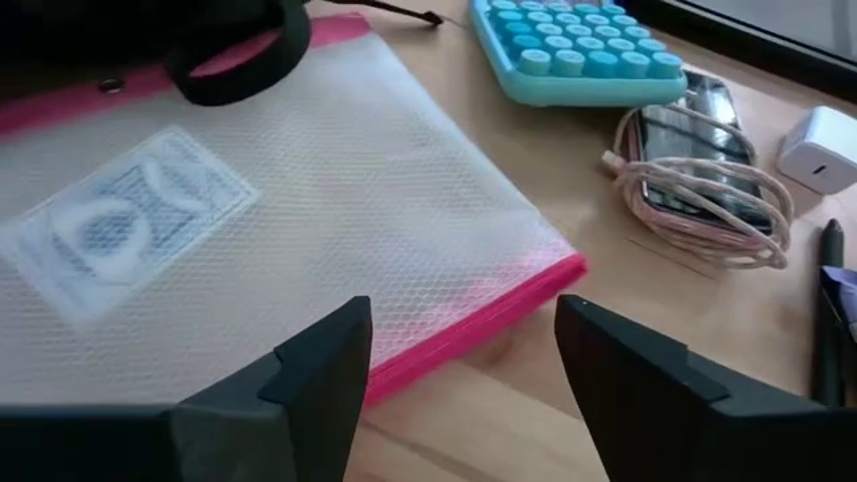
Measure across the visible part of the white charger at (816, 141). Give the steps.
Actual size ≈ 5.6 cm
Endpoints: (816, 107), (816, 192)
Size in the image = 192 - 107 = 85 px
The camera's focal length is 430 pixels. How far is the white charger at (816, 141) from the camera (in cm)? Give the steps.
Distance from the camera = focal length × actual size / size in the image = 430 × 5.6 / 85 = 28.3 cm
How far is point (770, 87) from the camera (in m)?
0.328
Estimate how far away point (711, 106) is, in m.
0.287
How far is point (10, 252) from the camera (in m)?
0.187
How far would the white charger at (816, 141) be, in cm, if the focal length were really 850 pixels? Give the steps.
Distance from the camera = focal length × actual size / size in the image = 850 × 5.6 / 85 = 56.0 cm
